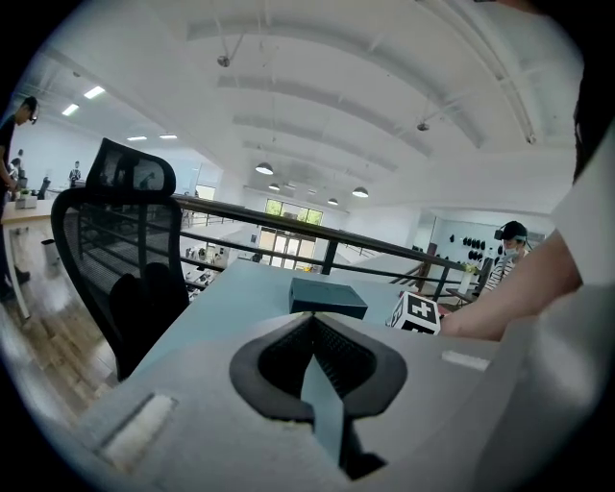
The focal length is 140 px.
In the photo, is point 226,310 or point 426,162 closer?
point 226,310

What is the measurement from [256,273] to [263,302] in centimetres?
22.3

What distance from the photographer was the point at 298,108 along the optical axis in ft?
9.20

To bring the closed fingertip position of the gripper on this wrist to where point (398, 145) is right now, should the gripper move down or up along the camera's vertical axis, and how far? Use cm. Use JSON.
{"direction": "up", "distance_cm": 266.3}

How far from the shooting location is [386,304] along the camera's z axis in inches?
23.86

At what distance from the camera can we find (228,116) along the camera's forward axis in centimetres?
302.3

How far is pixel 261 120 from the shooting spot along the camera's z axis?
3325mm

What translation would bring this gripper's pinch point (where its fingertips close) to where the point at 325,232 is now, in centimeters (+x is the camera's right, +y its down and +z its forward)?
(9.9, -12.0, 80.3)

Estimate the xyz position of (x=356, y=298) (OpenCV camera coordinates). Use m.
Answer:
(0.168, 0.194, 0.468)

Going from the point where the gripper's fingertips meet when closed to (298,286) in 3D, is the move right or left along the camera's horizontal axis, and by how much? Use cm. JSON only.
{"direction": "left", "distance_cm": 4.1}

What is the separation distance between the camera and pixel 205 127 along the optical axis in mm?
2446

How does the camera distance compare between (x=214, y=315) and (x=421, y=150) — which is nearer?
(x=214, y=315)

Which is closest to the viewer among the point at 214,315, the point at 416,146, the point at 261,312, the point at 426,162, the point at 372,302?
the point at 214,315

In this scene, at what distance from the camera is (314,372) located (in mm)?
232

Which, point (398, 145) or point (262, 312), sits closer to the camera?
point (262, 312)

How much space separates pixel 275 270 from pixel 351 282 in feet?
1.43

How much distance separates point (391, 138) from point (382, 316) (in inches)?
169.04

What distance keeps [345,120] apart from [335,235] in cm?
363.9

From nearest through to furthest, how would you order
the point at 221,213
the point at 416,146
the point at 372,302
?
the point at 372,302 < the point at 221,213 < the point at 416,146

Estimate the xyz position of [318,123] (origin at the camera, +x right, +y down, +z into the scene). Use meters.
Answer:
(0.269, -3.179, 3.220)

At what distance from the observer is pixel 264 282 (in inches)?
22.24

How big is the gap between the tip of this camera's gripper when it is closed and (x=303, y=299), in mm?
301

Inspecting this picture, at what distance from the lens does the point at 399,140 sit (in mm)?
2926

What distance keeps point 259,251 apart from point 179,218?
19.00 inches

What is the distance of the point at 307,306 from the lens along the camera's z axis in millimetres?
390

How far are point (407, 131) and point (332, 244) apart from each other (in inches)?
148.76

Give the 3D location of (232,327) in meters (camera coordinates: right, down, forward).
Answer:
(-0.182, 0.202, 0.293)
